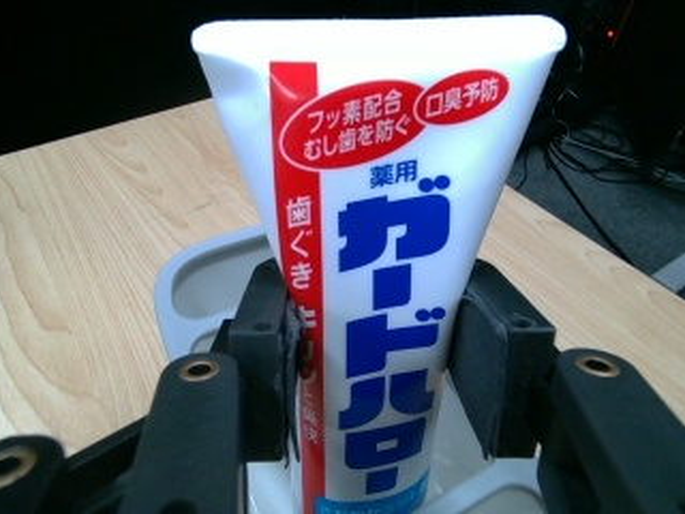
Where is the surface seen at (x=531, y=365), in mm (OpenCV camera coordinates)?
(31, 17, 76)

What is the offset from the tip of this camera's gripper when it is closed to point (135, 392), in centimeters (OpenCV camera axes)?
(-11.8, 6.7, 13.6)

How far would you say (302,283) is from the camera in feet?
0.27

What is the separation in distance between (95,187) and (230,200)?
4.28 inches

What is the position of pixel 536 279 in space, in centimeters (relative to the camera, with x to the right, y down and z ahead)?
(13.4, 1.6, 32.4)

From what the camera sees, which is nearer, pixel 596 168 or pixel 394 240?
pixel 394 240

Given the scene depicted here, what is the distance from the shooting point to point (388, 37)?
6.6 cm

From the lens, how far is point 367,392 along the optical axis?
91 millimetres

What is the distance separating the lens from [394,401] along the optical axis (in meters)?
0.09

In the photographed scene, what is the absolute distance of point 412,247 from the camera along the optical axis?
0.08 m

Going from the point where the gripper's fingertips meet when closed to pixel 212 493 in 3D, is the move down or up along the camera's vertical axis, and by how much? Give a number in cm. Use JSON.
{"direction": "down", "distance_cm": 1.8}

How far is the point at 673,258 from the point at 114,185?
1521 mm

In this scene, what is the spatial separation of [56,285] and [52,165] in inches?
5.59

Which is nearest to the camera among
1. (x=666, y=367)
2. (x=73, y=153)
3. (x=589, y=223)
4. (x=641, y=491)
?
(x=641, y=491)

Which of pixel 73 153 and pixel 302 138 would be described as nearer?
pixel 302 138

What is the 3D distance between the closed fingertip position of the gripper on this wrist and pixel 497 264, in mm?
244

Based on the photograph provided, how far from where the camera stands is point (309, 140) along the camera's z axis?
69 millimetres

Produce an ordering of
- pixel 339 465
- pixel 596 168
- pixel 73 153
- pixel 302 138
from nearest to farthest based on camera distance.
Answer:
1. pixel 302 138
2. pixel 339 465
3. pixel 73 153
4. pixel 596 168

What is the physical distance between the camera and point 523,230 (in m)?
0.36

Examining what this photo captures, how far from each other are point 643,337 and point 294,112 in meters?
0.31

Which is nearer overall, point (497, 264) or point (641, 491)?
point (641, 491)

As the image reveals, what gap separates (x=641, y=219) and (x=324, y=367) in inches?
66.41

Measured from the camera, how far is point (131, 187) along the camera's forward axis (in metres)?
0.37

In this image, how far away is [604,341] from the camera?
291mm

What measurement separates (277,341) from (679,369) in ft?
0.99

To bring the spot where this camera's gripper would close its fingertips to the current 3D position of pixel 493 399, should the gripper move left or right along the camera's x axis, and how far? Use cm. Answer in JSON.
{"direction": "right", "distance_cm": 1.9}

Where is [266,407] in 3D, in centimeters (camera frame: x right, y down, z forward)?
(-1.2, 2.5, 7.6)
